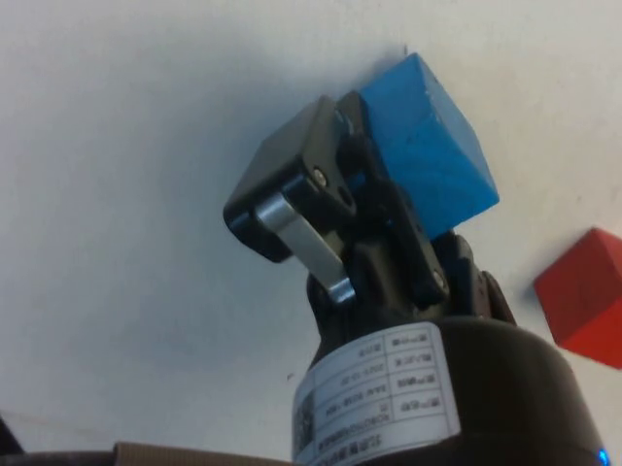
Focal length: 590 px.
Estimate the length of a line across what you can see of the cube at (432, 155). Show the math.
Real size ≈ 7.3 cm
Opposite edges: (381, 74), (471, 216)
Size in pixels = √((471 − 381)² + (216 − 74)²) = 168 px
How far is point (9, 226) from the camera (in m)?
0.336
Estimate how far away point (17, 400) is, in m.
0.456
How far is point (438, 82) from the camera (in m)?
0.263
